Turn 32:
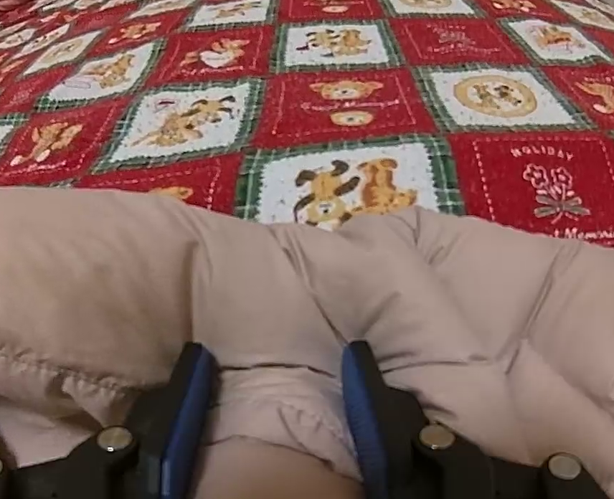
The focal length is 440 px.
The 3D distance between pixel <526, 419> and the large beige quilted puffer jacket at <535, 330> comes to 2.7 cm.
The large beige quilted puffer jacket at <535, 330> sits 11.6 cm from the camera.
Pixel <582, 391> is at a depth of 10.9 cm.
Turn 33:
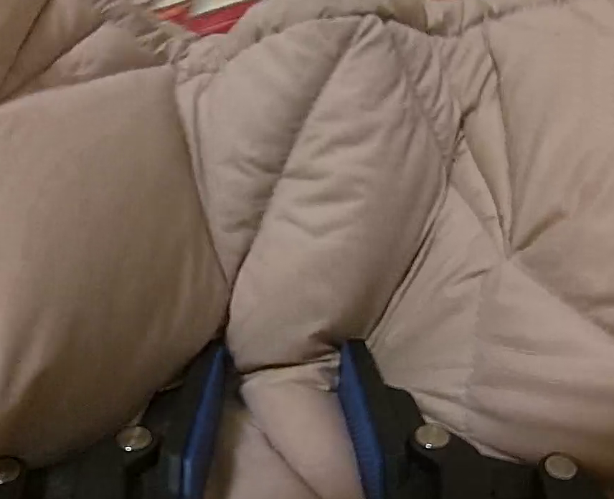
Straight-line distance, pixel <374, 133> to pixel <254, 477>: 9.3 cm.
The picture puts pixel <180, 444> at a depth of 7.5 cm.
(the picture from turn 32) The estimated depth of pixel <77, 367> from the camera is 10.1 cm.
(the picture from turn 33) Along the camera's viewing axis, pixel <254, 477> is 8.2 cm out.
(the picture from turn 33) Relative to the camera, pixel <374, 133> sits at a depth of 12.0 cm.
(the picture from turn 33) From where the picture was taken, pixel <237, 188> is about 12.0 cm away.
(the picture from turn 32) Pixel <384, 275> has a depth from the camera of 12.1 cm.
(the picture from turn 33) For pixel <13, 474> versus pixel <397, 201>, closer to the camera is pixel <13, 474>.
